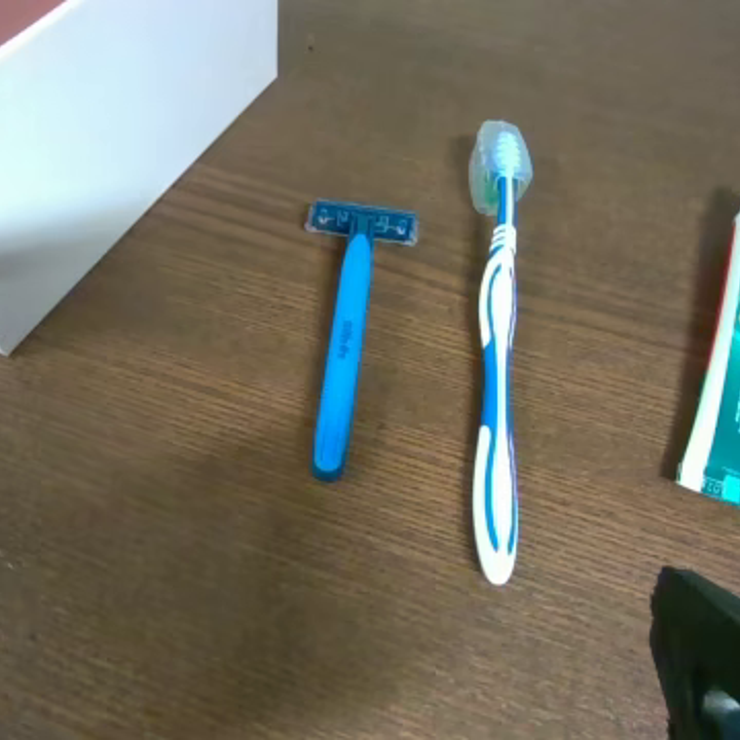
* **TCP lateral offset to the toothbrush seen at <502, 165>:** 8 centimeters to the right
* **delta to the blue razor seen at <371, 225> (gripper frame):** 3 centimeters to the right, 1 centimeter up, 19 centimeters forward
* **required lateral move for the toothpaste tube seen at <736, 455>:** Right
* **gripper-frame up/down to the toothbrush seen at <502, 165>:** 3 centimeters up
* **fingertips to the toothbrush seen at <502, 165> along approach axis:** 20 centimeters
